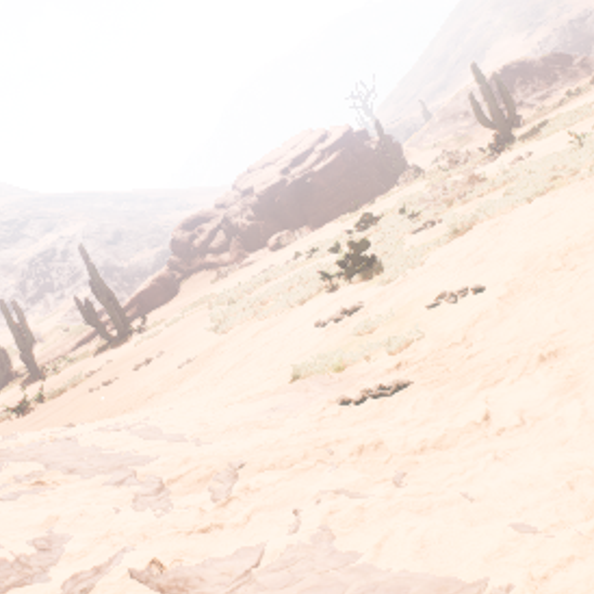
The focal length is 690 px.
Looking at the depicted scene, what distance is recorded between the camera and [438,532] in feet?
7.64

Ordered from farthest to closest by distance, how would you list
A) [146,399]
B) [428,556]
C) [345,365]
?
[146,399]
[345,365]
[428,556]

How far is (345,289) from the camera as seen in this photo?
36.4 feet

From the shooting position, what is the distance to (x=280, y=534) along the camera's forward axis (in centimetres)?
243

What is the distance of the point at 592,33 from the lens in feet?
212

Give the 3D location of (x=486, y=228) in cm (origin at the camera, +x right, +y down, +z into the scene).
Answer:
(264, -102, 1015)

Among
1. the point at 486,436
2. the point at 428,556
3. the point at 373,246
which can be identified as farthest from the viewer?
the point at 373,246

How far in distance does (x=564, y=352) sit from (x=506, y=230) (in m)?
5.19

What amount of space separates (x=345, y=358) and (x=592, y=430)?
345cm

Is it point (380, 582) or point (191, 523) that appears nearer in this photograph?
point (380, 582)

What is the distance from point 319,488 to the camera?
3.00 meters

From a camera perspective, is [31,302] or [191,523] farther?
[31,302]

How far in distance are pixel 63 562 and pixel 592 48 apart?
71.6 metres

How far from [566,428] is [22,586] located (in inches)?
88.1

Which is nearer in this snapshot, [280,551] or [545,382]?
[280,551]

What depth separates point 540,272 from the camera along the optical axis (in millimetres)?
6409

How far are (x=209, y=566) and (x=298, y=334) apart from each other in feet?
23.1

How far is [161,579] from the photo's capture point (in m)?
2.08

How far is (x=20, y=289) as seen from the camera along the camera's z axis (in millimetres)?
64874

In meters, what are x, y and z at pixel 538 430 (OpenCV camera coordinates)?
(1.04, 0.56, 3.25)

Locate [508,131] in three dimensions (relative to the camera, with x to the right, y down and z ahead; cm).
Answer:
(669, -542, 2268)

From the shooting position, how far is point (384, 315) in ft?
25.5

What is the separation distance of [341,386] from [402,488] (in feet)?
8.81
